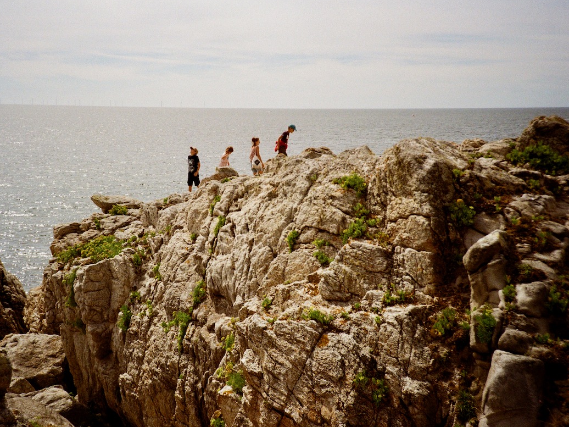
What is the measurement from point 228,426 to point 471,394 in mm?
6898

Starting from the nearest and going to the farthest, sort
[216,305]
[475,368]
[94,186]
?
[475,368], [216,305], [94,186]

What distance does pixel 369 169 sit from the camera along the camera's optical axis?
14.1 m

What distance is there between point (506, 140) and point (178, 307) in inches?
541

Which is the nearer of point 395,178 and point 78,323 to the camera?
point 395,178

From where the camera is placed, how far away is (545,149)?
528 inches

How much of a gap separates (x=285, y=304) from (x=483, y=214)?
604cm

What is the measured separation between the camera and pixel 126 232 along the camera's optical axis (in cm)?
2212

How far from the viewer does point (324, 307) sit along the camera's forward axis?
37.8 feet

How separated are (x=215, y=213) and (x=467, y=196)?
10216 millimetres

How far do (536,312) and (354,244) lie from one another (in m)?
4.63

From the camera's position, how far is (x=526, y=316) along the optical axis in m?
9.06

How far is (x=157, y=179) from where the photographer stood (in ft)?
215

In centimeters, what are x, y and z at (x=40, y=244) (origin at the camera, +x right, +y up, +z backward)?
(-2629, -332, -4410)

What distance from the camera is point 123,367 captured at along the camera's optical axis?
17.9m

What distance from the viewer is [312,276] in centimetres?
1255

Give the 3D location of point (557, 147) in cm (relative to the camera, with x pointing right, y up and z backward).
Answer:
(859, 210, -1347)

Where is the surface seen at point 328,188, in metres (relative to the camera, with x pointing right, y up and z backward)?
(1.47, 0.83, -14.02)

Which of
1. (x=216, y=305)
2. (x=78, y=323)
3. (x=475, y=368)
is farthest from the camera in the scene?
(x=78, y=323)

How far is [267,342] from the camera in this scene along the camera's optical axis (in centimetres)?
1146

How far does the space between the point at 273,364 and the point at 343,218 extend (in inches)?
188

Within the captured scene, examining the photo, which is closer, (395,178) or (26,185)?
(395,178)

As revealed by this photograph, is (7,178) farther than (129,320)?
Yes
